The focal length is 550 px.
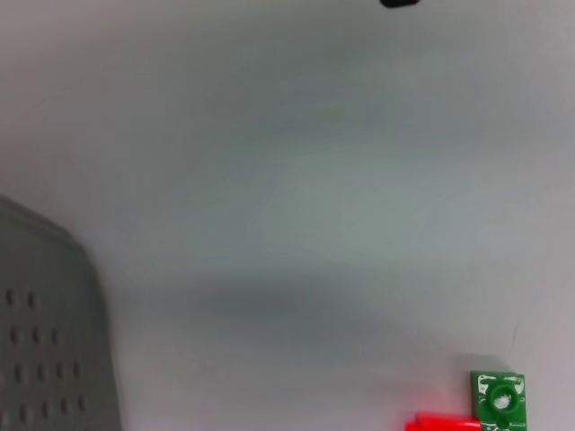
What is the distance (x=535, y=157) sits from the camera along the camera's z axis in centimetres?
20.7

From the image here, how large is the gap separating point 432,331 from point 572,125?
94 mm

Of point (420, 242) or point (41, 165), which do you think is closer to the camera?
point (420, 242)

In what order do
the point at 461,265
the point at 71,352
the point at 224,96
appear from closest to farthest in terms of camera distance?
1. the point at 71,352
2. the point at 461,265
3. the point at 224,96

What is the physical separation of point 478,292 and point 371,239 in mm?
42

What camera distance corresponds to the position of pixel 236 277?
0.696 feet

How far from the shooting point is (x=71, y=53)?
0.243 metres

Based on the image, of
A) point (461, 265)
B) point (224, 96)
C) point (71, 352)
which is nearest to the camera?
point (71, 352)

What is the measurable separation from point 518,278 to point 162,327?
133mm

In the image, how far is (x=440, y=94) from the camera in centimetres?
21.7

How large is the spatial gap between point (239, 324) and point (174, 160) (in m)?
0.073

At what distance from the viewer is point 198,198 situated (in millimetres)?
221

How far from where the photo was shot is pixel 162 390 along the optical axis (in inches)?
8.11

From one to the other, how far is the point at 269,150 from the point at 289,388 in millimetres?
93

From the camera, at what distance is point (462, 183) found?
0.209 metres

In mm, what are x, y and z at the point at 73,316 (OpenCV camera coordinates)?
(-68, 32, 182)

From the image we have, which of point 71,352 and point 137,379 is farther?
point 137,379

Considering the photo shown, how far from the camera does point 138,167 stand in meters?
0.227

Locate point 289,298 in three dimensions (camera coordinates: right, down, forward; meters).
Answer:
(0.003, 0.030, 0.208)

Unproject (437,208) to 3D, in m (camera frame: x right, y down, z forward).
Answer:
(0.059, -0.004, 0.208)

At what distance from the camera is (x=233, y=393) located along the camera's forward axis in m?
0.202

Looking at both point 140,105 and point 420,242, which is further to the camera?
point 140,105

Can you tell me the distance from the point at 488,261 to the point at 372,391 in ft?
0.208
